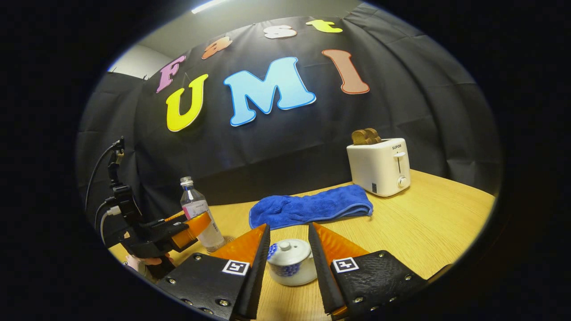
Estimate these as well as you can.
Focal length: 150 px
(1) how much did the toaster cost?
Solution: can't tell from the photo
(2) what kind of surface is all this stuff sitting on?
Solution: it's all on a light wooden table.
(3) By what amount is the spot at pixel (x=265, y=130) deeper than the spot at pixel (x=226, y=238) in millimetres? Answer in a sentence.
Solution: Depth difference is 276 millimeters.
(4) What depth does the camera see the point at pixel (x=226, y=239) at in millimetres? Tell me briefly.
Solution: Around 268 millimeters.
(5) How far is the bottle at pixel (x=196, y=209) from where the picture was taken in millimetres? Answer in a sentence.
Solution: It's about 219 millimeters away.
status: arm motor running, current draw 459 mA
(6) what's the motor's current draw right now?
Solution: 459 mA
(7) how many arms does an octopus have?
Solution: eight
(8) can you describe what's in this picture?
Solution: a gripper reaches toward a small white lidded pot, with a plastic bottle, a blue towel and a white toaster nearby and colorful letters on a black backdrop behind.
